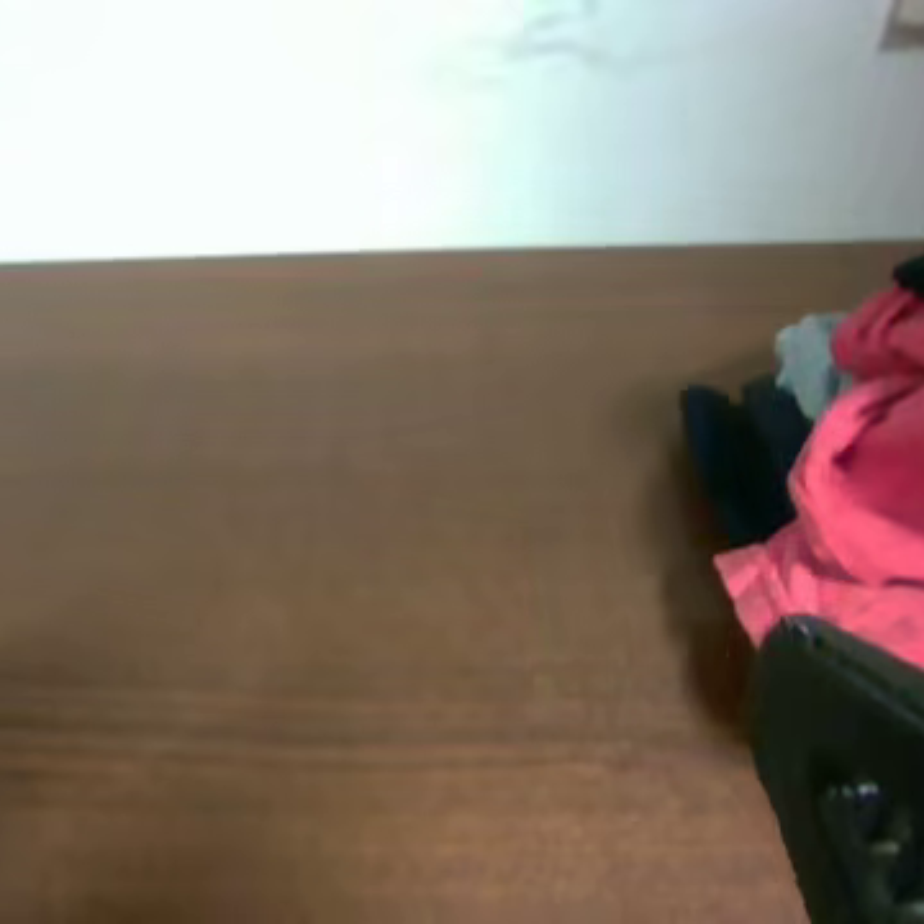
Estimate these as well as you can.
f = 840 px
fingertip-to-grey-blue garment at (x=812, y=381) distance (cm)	32.6
